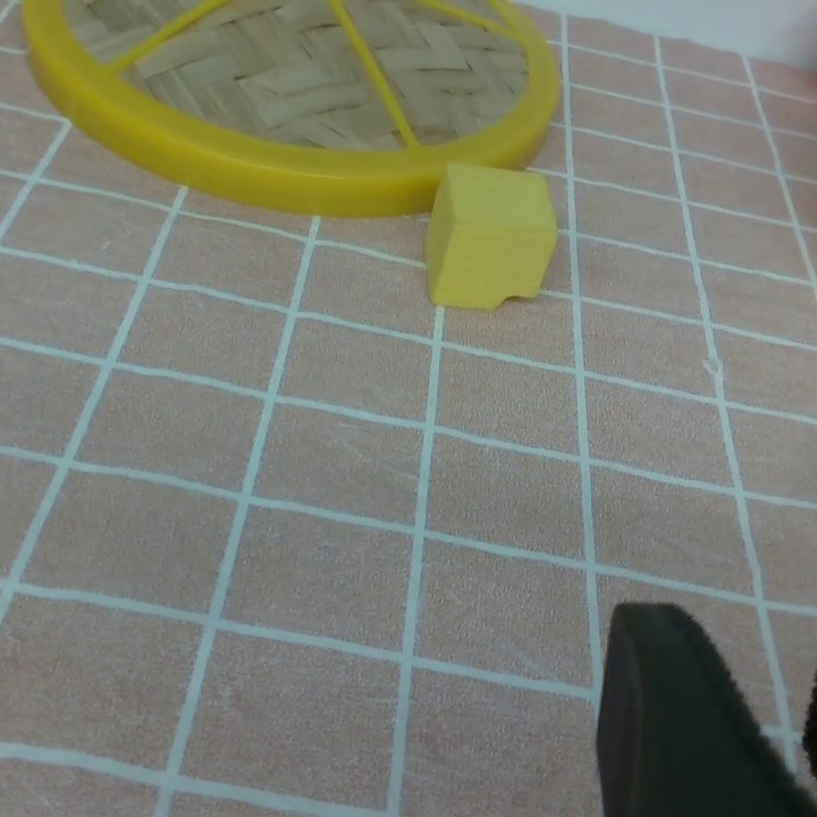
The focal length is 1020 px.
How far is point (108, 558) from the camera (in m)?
0.25
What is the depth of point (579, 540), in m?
0.28
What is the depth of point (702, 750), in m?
0.09
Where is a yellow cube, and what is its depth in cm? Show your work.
Pixel: (495, 225)
Edge pixels: (484, 309), (498, 169)
Apparent size = √((498 − 484)² + (309 − 169)²) = 141 px
True size ≈ 4.7 cm
Depth = focal length × true size ÷ apparent size = 1020 × 4.7 ÷ 141 = 34.0 cm
